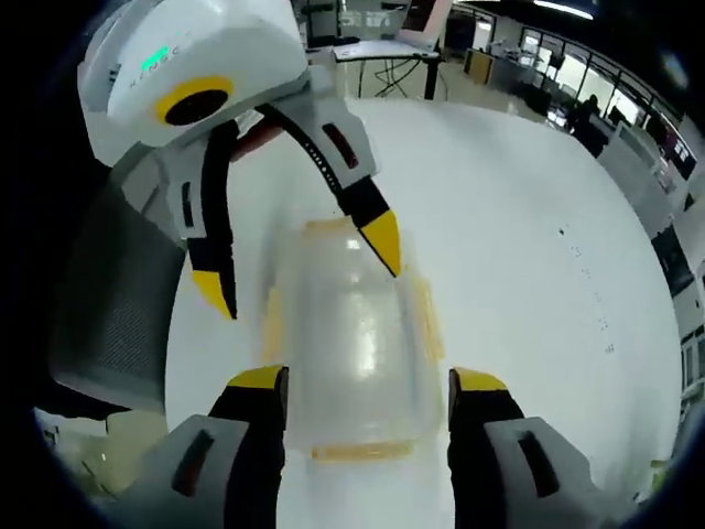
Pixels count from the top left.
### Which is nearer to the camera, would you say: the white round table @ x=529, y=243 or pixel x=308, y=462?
pixel x=308, y=462

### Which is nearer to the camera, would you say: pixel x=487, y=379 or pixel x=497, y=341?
pixel x=487, y=379

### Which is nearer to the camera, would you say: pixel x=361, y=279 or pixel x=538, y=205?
pixel x=361, y=279

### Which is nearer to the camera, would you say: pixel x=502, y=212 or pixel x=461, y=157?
pixel x=502, y=212

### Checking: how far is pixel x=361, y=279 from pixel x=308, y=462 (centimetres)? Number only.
19.5

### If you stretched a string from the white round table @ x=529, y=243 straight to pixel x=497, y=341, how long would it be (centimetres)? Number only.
15.9

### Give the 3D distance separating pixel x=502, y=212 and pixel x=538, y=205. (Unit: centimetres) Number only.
9.7

